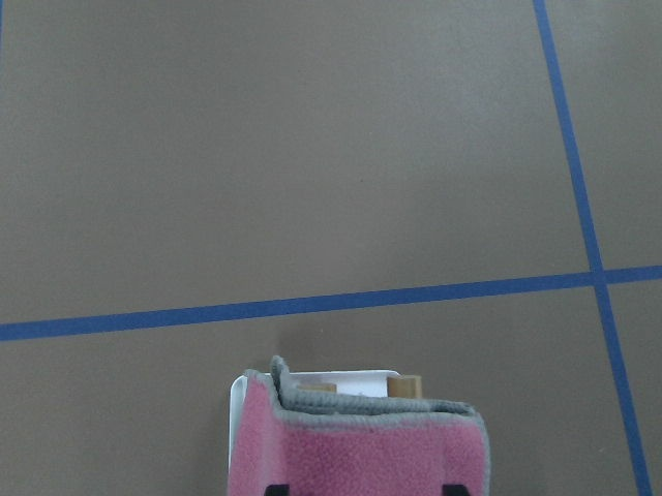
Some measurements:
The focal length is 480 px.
1. what depth is the spot at (637, 18) at
Give it in cm.
39.8 cm.
2. Is the spot at (608, 474) out past 10 cm from the camera?
Yes.
3. Give me the direct distance from the spot at (321, 236) to the spot at (629, 80). Give it in cm.
28.3 cm.
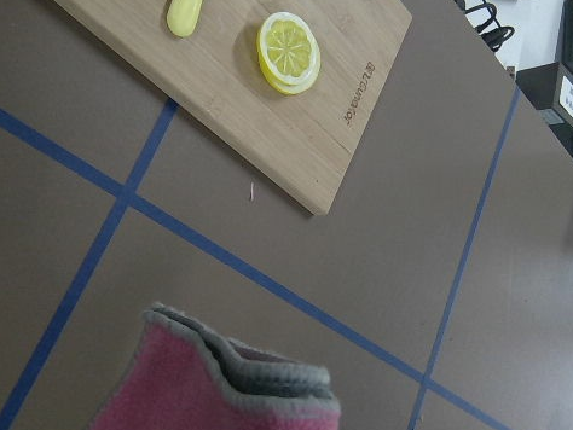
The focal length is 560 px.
4. what depth is the spot at (437, 111) at
Give it in cm.
63.0 cm.
5. Is the spot at (514, 216) out past 50 cm from the camera?
Yes.
6. Give me the direct distance from the spot at (181, 191) to the spot at (287, 378). Give it in cm.
29.6 cm.
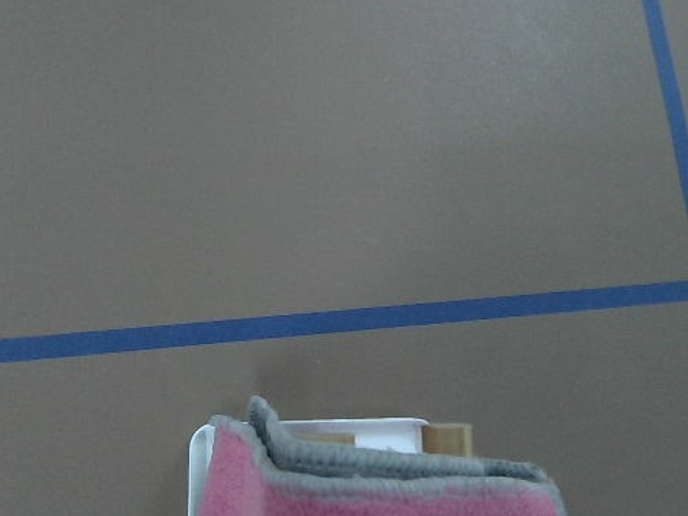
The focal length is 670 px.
7. what depth is the spot at (521, 474) at
Give it in cm.
21.4 cm.
8. Is the spot at (508, 242) out past 50 cm from the camera?
No.
9. Give me the direct distance from the spot at (615, 281) to the spot at (617, 200). Give it in cm.
4.2 cm.
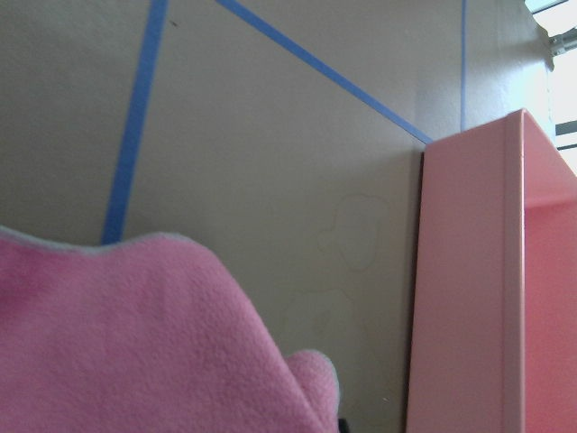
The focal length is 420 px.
10. what depth is the spot at (473, 101) at
Give it in cm.
55.3 cm.
11. Is the spot at (339, 248) out past 20 cm from the camera?
Yes.
12. Give me the direct distance from the spot at (557, 379) to the spot at (413, 30). Give it in cm.
44.5 cm.
